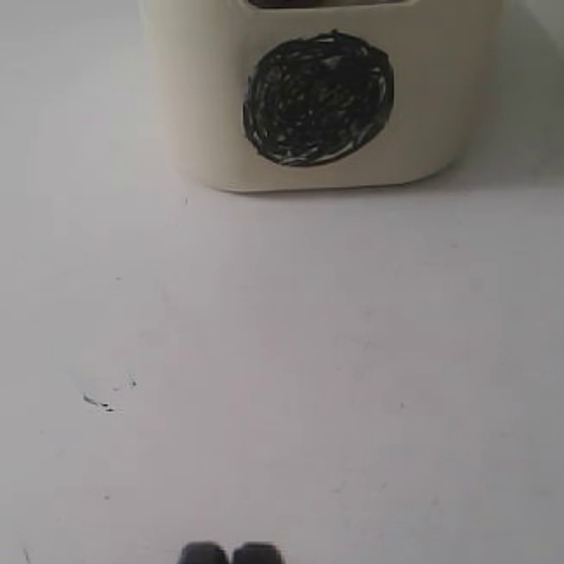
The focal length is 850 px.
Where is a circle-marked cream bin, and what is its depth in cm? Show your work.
Pixel: (334, 94)
Endpoints: (160, 95), (478, 95)
Size in the image = 478 - 160 = 318 px
True size: about 14.9 cm
Distance from the camera = focal length * true size / size in the image = 850 * 14.9 / 318 = 39.8 cm
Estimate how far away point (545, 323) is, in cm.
34.9
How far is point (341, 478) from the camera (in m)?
0.292
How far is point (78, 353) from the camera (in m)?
0.346
